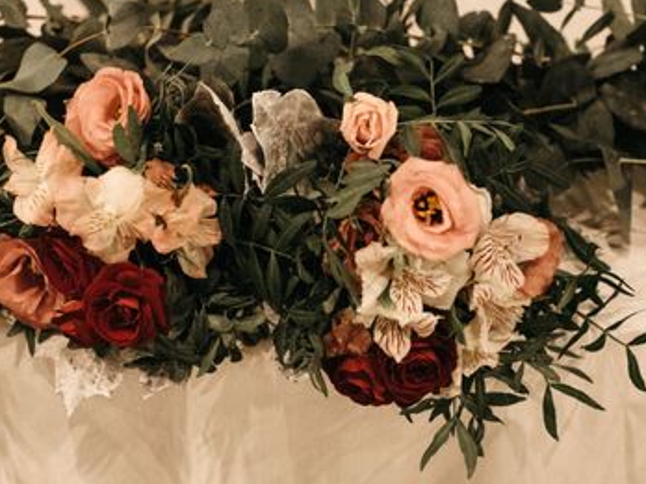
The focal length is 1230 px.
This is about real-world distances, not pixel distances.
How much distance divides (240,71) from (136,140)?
0.09m

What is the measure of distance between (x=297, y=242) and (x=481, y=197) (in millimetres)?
125

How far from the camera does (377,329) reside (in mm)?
758

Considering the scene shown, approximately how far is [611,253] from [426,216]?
25 cm

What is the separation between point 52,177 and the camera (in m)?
0.75

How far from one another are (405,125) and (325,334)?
0.14 m

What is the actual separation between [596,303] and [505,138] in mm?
167

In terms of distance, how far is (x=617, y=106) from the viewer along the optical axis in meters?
0.92

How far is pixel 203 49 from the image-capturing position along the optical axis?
0.80 m

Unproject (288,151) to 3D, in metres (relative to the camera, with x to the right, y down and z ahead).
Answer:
(-0.02, -0.06, 0.78)

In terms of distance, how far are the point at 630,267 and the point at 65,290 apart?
1.36ft

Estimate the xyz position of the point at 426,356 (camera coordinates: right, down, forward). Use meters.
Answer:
(0.06, 0.07, 0.76)

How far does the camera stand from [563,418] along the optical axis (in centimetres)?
92

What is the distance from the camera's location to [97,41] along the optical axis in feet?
3.04

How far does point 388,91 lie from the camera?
32.3 inches

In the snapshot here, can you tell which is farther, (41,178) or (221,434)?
(221,434)

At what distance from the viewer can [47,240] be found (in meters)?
0.76

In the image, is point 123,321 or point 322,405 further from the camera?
point 322,405

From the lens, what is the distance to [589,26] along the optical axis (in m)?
1.01

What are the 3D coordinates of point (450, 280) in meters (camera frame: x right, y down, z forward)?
(0.08, 0.02, 0.73)
